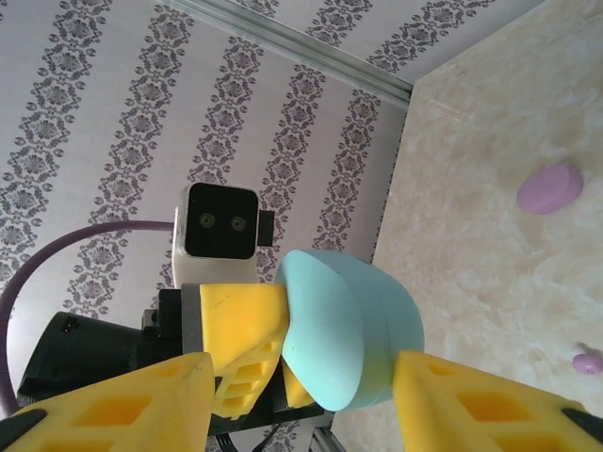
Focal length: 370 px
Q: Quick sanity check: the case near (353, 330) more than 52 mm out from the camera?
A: yes
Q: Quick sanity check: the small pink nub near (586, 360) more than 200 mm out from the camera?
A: yes
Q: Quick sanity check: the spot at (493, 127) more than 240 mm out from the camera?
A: yes
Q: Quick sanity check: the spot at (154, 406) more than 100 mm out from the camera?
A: no
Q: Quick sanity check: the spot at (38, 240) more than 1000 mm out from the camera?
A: no
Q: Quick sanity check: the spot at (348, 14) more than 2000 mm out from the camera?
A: no
